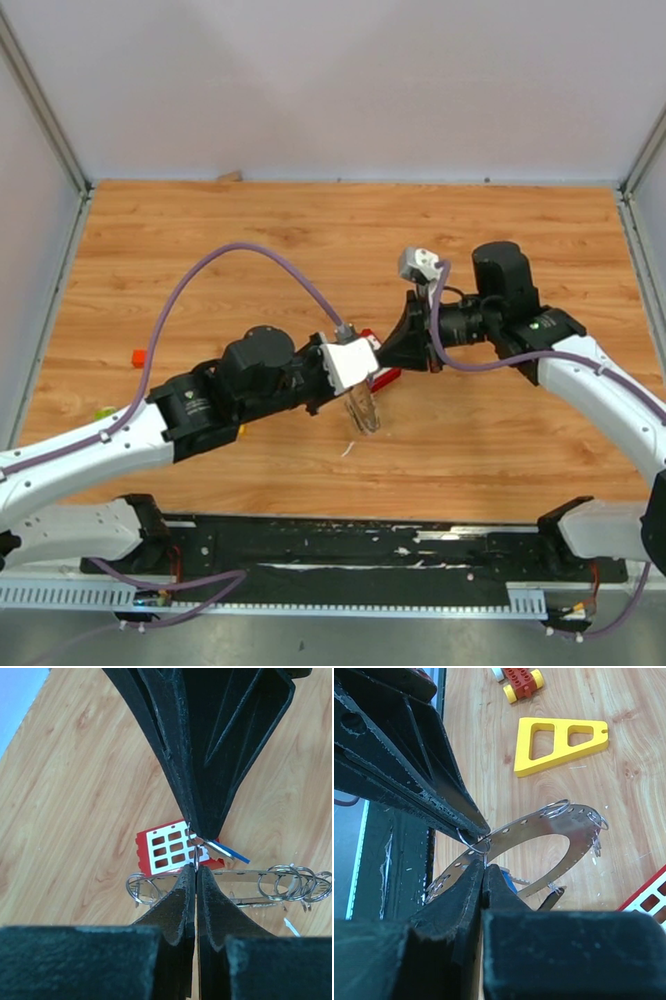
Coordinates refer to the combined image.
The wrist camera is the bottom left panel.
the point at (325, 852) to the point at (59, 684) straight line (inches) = 22.5
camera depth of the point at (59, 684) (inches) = 23.8
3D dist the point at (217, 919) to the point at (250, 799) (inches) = 12.0
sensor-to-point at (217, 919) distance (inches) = 3.2
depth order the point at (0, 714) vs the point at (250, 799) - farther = point at (0, 714)
